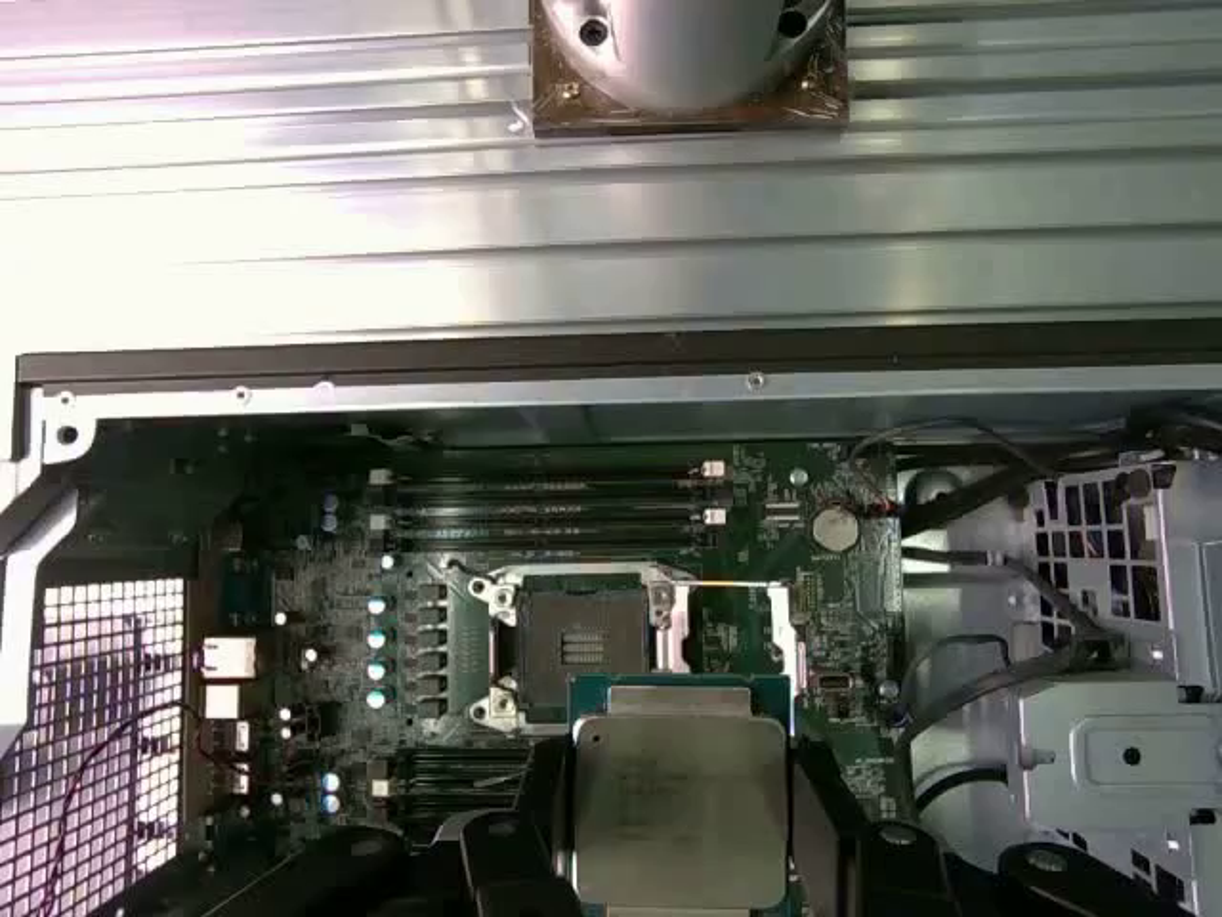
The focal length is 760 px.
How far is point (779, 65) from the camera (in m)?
0.359
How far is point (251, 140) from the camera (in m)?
0.392
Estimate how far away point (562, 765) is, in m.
0.141
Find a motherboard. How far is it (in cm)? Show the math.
Location: (422, 606)
Edges: (204, 650), (903, 630)
Apparent span = sqrt((903 - 204)^2 + (650 - 630)^2) = 699 px
Physical span ≈ 30.2 cm
Distance from the camera = focal length * physical span / apparent span = 760 * 30.2 / 699 = 32.8 cm
